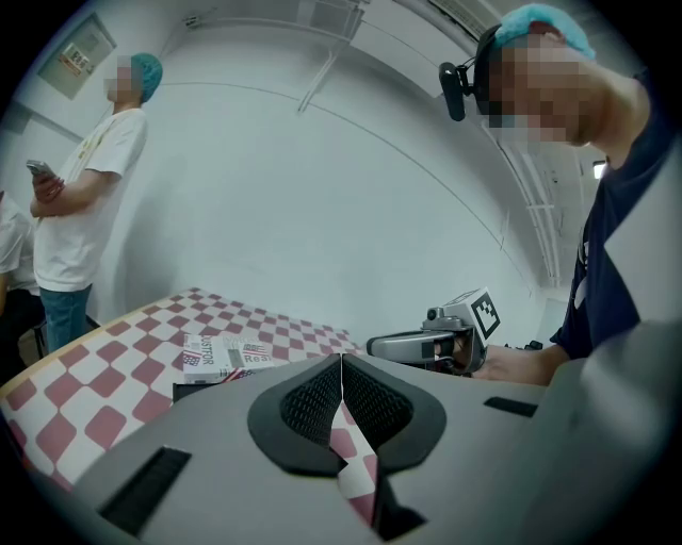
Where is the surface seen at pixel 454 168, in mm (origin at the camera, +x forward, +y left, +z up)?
(1139, -1042, 957)

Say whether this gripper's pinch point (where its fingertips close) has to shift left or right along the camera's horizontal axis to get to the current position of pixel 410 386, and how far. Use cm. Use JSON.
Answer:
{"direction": "right", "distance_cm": 2.0}

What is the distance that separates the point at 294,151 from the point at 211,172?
20.22 inches

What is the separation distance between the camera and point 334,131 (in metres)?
0.85

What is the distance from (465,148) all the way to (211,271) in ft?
7.97

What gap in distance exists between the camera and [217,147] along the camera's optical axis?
2.232 ft

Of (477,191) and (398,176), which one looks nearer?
(398,176)

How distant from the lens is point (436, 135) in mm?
1050

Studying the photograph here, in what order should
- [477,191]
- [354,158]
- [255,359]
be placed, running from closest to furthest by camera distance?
[255,359] < [354,158] < [477,191]

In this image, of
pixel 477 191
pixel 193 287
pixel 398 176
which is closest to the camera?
pixel 193 287

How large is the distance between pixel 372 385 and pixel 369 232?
99.3 cm

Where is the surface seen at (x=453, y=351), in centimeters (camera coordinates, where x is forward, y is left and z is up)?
(16.7, -14.3, -10.1)

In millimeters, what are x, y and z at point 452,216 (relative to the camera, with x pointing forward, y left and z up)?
(1180, -960, 485)

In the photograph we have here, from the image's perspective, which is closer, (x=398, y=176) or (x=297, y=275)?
(x=297, y=275)

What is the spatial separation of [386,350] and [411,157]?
4.522 feet

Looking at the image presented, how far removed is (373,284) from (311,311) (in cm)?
43.6

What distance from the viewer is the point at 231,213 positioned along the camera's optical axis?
77.4cm

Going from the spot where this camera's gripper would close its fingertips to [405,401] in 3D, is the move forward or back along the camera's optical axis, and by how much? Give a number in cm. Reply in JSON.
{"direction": "back", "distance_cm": 6.1}

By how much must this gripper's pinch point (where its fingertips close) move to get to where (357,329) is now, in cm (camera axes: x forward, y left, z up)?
(96.0, -10.8, -33.9)

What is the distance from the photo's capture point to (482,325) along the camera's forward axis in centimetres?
15.8

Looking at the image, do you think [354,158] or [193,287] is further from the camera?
[354,158]

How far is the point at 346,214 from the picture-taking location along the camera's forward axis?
94.5 centimetres

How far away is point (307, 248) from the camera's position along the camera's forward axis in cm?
91.3

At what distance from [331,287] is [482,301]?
84.8cm

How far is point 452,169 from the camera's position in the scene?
113.3cm

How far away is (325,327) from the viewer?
3.227 ft

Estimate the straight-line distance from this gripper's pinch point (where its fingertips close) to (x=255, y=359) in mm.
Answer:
462
